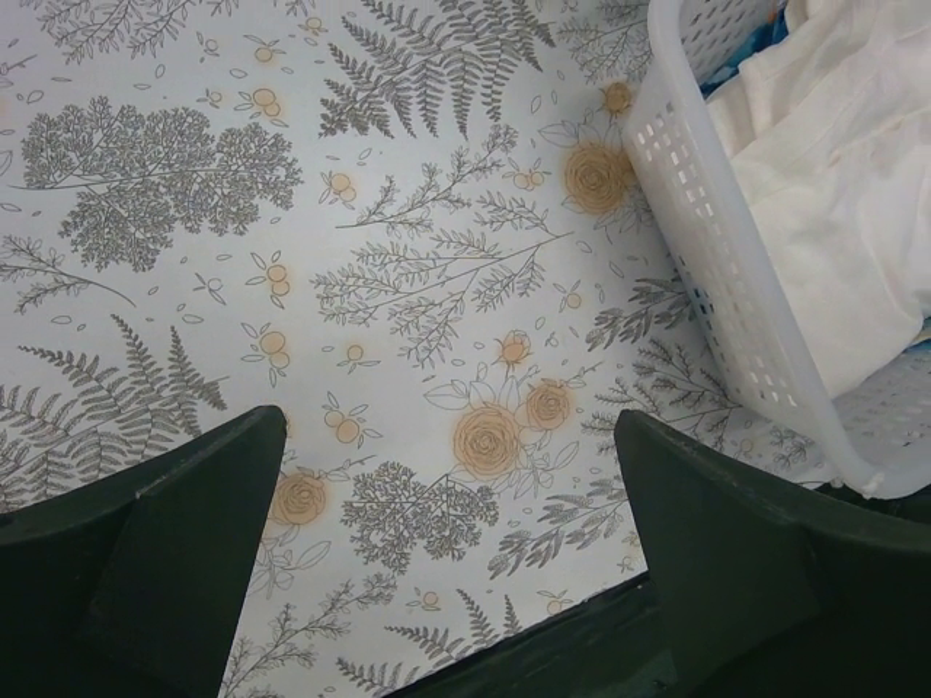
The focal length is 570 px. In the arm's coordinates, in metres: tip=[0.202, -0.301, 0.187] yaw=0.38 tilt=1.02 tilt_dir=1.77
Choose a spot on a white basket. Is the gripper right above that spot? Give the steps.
White basket: at (870, 432)
Spot straight below the gripper: (366, 420)
Gap right in the picture ≈ 0.247 m
Gap up in the picture ≈ -0.005 m
Picture right, in the arm's axes = (cos(yaw), sin(yaw)) = (cos(0.38), sin(0.38)) = (0.929, 0.371)
Picture up, in the arm's axes = (-sin(yaw), cos(yaw)) = (-0.371, 0.929)
Move = gap right × picture right + gap up × picture up = 0.247 × (0.929, 0.371) + (-0.005) × (-0.371, 0.929) = (0.231, 0.087) m
Goal = tip + move = (0.202, -0.301) + (0.231, 0.087) = (0.433, -0.214) m
Length of the move = √(0.231² + 0.087²) = 0.247 m
Lined up (within 0.02 m)? 0.247 ≥ 0.02, so no
